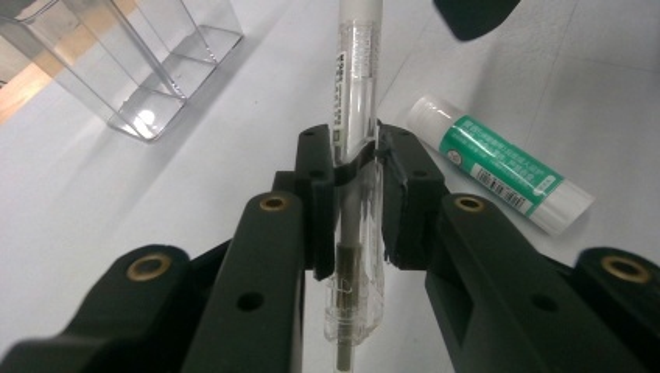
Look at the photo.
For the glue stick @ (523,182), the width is 23 millimeters.
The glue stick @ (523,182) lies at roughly 158 millimeters from the camera.
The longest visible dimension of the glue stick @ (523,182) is 96 millimeters.
